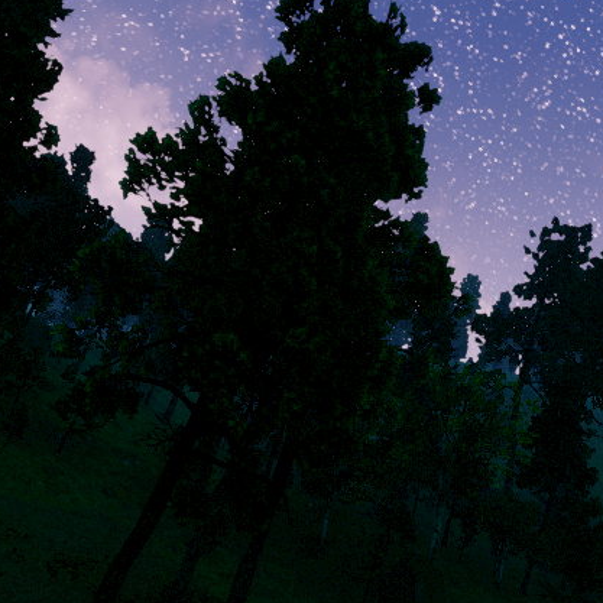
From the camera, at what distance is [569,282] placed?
2748 inches

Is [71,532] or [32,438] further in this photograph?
[32,438]

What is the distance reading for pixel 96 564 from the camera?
3120 centimetres

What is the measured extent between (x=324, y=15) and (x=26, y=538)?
113 feet

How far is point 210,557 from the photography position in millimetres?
40610

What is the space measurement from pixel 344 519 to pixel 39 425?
37.2 m

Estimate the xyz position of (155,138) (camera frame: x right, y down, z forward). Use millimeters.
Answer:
(-3398, -3942, 11357)

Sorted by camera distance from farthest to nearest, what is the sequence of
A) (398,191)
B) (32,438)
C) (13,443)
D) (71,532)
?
1. (32,438)
2. (13,443)
3. (71,532)
4. (398,191)

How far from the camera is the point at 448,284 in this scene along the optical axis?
1933 centimetres

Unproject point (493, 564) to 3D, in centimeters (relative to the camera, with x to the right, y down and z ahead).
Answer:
(2561, 3434, 5924)

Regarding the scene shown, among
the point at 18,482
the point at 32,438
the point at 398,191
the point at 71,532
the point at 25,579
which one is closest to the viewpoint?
the point at 398,191

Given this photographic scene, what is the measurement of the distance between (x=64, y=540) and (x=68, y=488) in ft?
27.3

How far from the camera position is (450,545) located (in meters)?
62.7

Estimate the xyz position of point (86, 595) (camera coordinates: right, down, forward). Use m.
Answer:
(-12.14, 16.84, 28.22)

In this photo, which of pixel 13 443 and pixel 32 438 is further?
pixel 32 438

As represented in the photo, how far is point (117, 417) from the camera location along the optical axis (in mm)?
68598

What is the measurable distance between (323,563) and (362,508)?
25.1m

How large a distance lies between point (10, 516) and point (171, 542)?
12.2m

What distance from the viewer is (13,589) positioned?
26.5 metres

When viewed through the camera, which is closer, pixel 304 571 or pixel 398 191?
pixel 398 191

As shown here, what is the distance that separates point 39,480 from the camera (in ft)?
128

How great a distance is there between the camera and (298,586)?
42.2 m

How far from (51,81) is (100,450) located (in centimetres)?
4158
